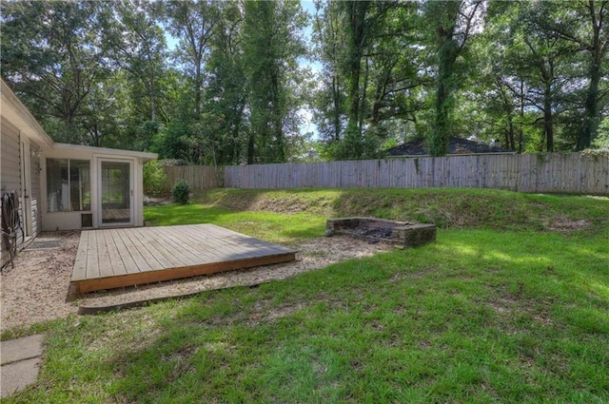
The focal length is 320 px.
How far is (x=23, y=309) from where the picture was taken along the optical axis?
3057 millimetres

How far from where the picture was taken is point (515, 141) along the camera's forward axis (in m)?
26.2

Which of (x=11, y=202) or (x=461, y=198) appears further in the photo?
(x=461, y=198)

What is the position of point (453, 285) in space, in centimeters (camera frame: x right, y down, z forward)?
(160, 90, 341)

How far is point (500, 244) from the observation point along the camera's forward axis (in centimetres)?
538

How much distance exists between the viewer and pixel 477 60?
51.2ft

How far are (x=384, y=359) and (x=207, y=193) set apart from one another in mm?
15377

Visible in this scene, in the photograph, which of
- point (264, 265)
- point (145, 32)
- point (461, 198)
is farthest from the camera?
point (145, 32)

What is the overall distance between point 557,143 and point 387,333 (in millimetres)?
24949

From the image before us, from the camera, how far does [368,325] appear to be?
256 centimetres

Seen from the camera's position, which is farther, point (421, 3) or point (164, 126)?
point (164, 126)

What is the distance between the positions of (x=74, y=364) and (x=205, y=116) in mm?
19312

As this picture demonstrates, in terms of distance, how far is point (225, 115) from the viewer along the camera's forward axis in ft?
72.0

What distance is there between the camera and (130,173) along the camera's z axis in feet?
28.0

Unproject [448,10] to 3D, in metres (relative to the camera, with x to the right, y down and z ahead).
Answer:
(5.83, -7.74, 12.80)

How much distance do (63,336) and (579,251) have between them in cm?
651

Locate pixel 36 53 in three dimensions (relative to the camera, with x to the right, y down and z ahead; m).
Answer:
(-15.16, -8.40, 17.91)

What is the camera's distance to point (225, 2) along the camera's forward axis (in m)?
22.9

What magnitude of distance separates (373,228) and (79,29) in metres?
23.1

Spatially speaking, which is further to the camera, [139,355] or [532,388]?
[139,355]

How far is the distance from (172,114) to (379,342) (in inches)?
1027

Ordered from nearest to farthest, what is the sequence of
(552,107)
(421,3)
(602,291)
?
(602,291) < (421,3) < (552,107)

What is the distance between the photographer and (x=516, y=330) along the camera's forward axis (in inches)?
96.7
